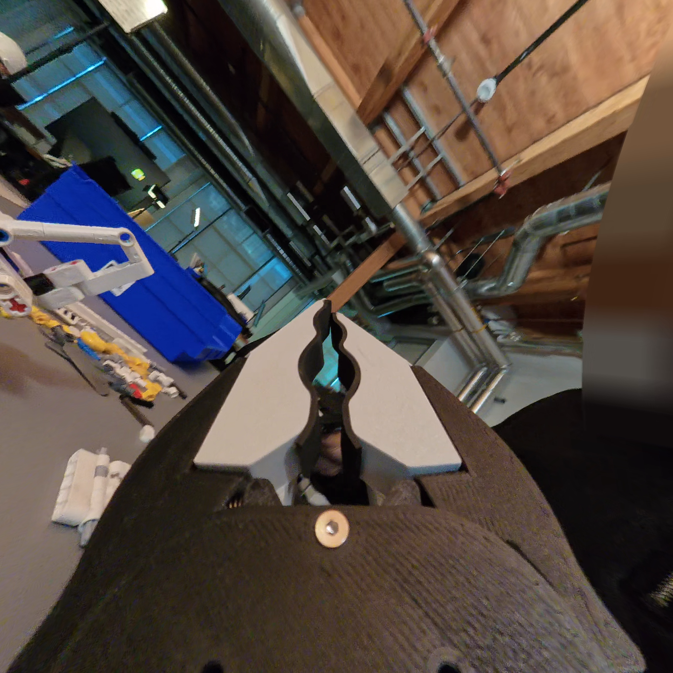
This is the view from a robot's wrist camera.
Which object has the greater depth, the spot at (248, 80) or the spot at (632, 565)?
the spot at (248, 80)
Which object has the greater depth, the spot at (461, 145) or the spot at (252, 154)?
the spot at (252, 154)
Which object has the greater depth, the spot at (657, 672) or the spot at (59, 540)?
the spot at (657, 672)
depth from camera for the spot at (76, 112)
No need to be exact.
459 cm
